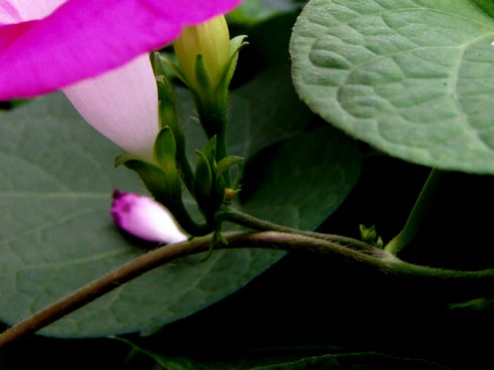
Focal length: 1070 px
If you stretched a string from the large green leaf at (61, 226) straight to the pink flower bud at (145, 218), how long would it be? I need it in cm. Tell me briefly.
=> Around 1.9 cm, point to point.
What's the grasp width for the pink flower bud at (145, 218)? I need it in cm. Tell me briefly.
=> 0.5 cm
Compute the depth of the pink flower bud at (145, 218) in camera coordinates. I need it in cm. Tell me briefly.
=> 14.0 cm, roughly.
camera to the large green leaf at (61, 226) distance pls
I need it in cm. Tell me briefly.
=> The large green leaf at (61, 226) sits about 15.2 cm away.
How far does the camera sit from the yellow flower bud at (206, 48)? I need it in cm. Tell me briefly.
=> The camera is 11.8 cm from the yellow flower bud at (206, 48).
